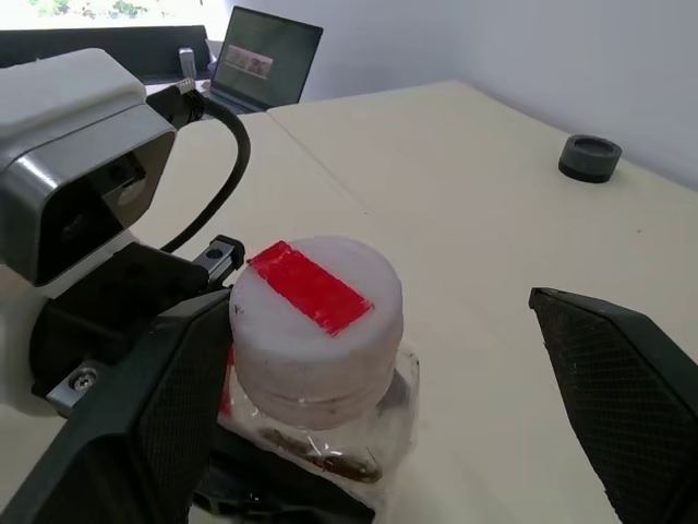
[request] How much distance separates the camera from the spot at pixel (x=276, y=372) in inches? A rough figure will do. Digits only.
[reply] 3
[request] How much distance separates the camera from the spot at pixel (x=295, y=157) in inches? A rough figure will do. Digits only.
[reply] 21
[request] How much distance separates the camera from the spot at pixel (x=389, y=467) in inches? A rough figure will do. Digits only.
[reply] 5
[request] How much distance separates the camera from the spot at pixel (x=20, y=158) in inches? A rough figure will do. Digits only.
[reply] 3
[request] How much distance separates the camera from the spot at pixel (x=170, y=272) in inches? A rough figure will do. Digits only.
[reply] 5
